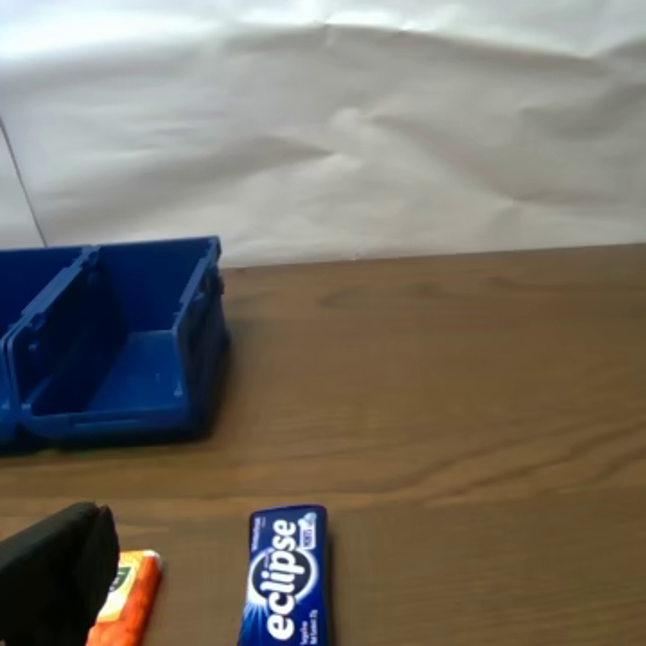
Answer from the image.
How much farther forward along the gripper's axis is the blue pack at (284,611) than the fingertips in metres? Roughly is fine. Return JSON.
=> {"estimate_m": 0.09}
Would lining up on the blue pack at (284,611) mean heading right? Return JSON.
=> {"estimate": false}
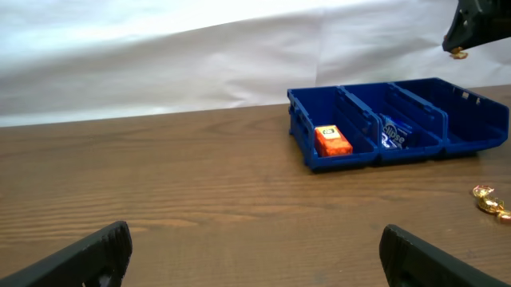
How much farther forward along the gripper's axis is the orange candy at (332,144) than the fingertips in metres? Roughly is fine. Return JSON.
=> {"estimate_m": 0.28}
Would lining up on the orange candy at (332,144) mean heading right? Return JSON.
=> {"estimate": true}
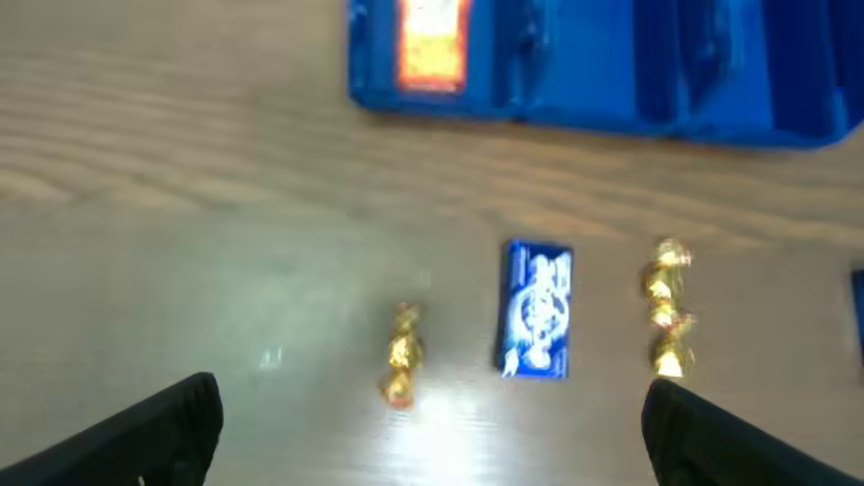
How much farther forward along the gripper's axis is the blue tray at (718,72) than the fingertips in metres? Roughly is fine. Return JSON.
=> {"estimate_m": 0.19}
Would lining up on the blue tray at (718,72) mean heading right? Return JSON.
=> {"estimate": true}
